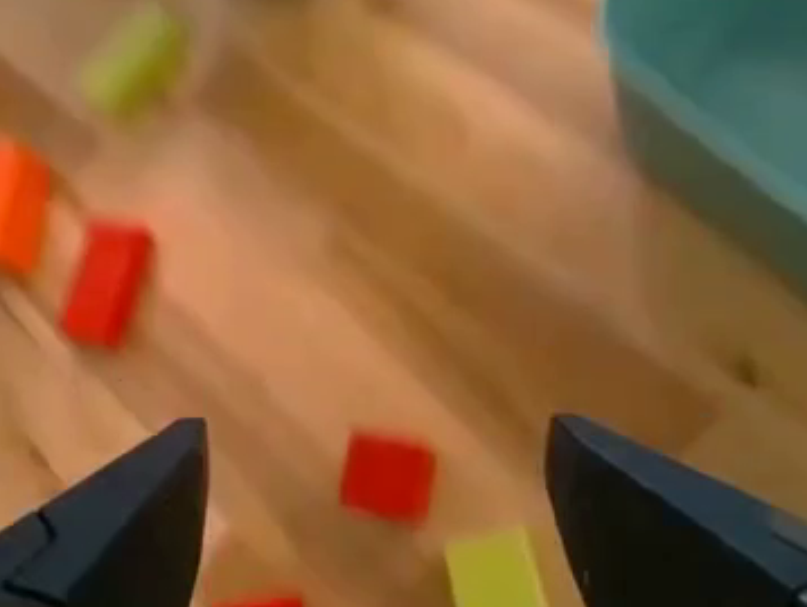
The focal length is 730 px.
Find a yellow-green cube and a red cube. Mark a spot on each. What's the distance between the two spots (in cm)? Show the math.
Yellow-green cube: pixel (494, 581), depth: about 24.7 cm
Red cube: pixel (386, 479), depth: about 26.8 cm
Offset across the image: about 4.6 cm
Depth offset = 26.8 - 24.7 = 2.1 cm
Straight-line distance = sqrt(offset across the image^2 + depth offset^2) = sqrt(4.6^2 + 2.1^2) = 5.1 cm
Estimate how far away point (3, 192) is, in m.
0.364
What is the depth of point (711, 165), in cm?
24.5
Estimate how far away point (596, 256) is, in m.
0.298
